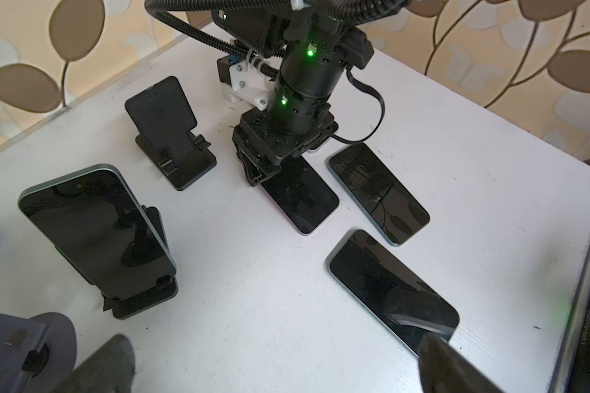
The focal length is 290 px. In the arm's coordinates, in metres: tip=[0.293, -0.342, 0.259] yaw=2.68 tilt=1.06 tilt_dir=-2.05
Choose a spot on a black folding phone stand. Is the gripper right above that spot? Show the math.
Black folding phone stand: pixel (159, 111)
Going straight down, the gripper lands at: (265, 380)
Gap right in the image ≈ -0.133 m
Gap up in the image ≈ 0.253 m
Image right, in the arm's axes = (cos(yaw), sin(yaw)) = (cos(2.68), sin(2.68)) = (-0.895, 0.445)
Image up, in the arm's axes = (-sin(yaw), cos(yaw)) = (-0.445, -0.895)
Move = gap right × image right + gap up × image up = -0.133 × (-0.895, 0.445) + 0.253 × (-0.445, -0.895) = (0.006, -0.286) m
Target = tip + move = (0.293, -0.342) + (0.006, -0.286) = (0.299, -0.628) m
Length of the move = √(0.006² + (-0.286)²) = 0.286 m
Lined up (within 0.02 m)? 0.286 ≥ 0.02, so no
